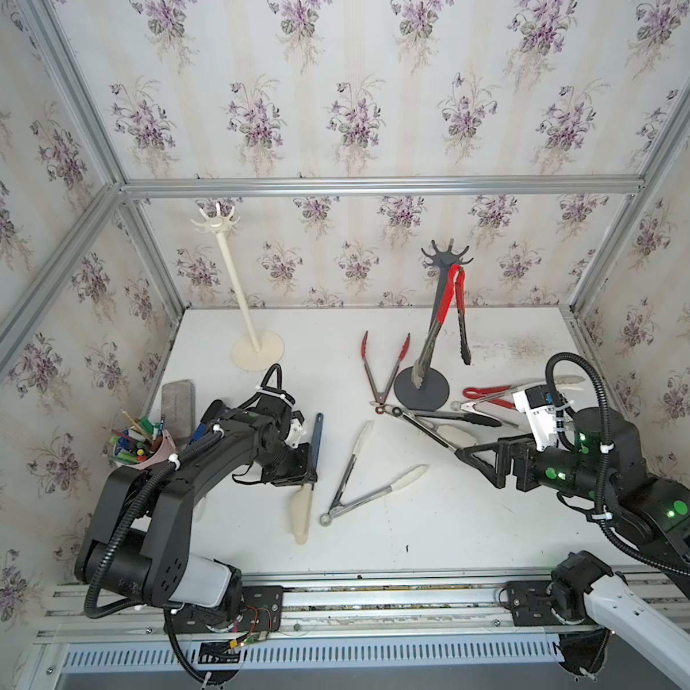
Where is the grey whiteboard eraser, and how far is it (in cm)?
(177, 398), 99.6 cm
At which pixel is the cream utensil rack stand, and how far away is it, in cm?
(253, 350), 112.1 cm
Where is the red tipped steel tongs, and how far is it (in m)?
(379, 395), 1.025 m
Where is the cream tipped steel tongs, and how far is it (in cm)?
(337, 507), 84.8 cm
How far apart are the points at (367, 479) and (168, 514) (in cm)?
52.0
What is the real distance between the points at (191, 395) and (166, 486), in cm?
58.8
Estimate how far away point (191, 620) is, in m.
0.731
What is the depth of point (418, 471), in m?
0.891
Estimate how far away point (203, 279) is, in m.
1.196
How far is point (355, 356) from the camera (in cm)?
112.3
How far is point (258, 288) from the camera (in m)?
1.217
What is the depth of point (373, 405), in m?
1.012
